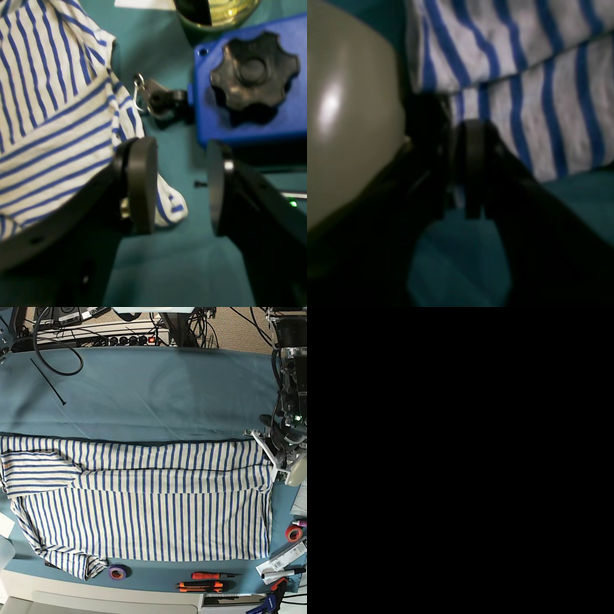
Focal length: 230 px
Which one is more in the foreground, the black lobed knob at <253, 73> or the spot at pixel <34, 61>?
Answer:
black lobed knob at <253, 73>
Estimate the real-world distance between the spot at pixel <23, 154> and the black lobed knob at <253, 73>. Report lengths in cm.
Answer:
26.7
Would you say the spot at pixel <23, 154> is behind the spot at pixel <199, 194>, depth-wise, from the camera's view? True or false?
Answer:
True
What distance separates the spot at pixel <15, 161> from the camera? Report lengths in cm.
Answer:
29.9
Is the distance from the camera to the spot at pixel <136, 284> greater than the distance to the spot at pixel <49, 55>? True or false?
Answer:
False
